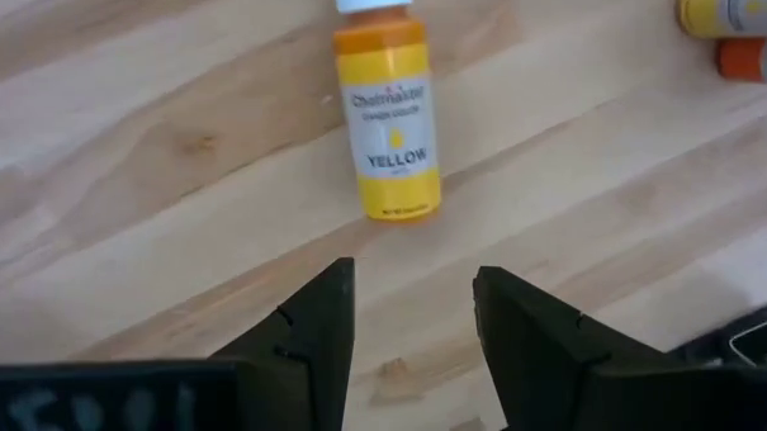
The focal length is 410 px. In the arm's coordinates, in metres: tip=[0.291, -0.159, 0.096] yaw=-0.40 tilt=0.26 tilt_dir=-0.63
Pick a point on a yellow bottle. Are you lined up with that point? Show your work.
Yellow bottle: at (387, 126)
Where the gripper would land: (371, 199)
Offset right in the picture ≈ 0.005 m
Offset up in the picture ≈ 0.028 m
Picture right, in the arm's axes = (cos(yaw), sin(yaw)) = (cos(-0.40), sin(-0.40)) = (0.921, -0.389)
Picture up, in the arm's axes = (-sin(yaw), cos(yaw)) = (0.389, 0.921)
Move = offset right × picture right + offset up × picture up = 0.005 × (0.921, -0.389) + 0.028 × (0.389, 0.921) = (0.015, 0.024) m
Target = tip + move = (0.291, -0.159) + (0.015, 0.024) = (0.306, -0.135) m
Length of the move = √(0.015² + 0.024²) = 0.028 m
Lined up (within 0.02 m)? 0.028 ≥ 0.02, so no
